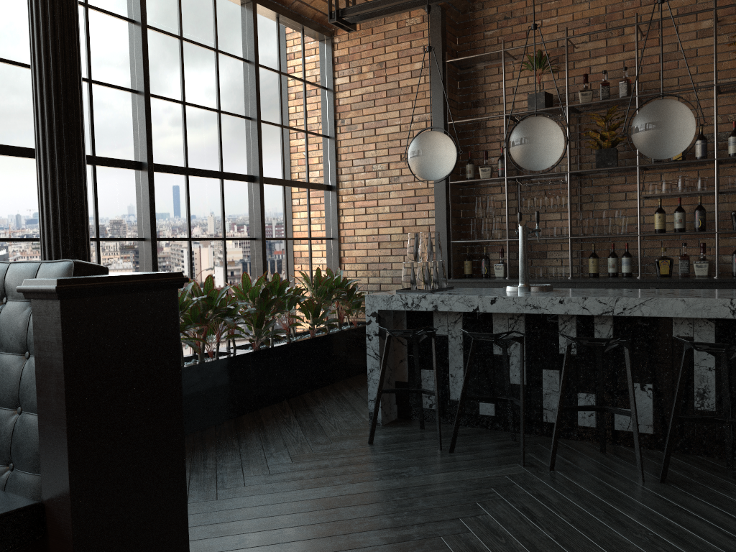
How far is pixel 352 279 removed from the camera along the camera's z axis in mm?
6361

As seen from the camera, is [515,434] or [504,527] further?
[515,434]

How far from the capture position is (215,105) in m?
5.33

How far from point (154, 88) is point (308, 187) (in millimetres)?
1983

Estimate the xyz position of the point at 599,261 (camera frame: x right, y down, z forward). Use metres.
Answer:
(2.04, -0.13, 5.62)

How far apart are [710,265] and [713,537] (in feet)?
10.2

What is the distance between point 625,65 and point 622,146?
0.71m

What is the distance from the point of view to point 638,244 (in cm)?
528

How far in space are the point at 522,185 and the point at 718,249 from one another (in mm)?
1687

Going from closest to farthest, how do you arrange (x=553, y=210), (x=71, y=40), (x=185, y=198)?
(x=71, y=40) < (x=185, y=198) < (x=553, y=210)

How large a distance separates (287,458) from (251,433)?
645 mm

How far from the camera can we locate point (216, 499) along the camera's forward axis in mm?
3146

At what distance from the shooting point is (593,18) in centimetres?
573

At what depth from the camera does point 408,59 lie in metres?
6.25

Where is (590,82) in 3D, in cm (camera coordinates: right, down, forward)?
(202, -176, 578)

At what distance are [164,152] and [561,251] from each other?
3629 millimetres

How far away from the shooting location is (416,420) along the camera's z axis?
4.46 metres

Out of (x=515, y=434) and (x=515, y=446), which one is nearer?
(x=515, y=446)

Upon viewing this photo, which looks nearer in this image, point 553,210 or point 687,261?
point 687,261

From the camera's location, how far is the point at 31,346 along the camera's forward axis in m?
2.02

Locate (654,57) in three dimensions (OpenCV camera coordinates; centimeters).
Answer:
(246, -188, 548)

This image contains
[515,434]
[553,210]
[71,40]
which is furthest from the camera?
[553,210]

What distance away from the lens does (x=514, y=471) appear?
11.2 ft
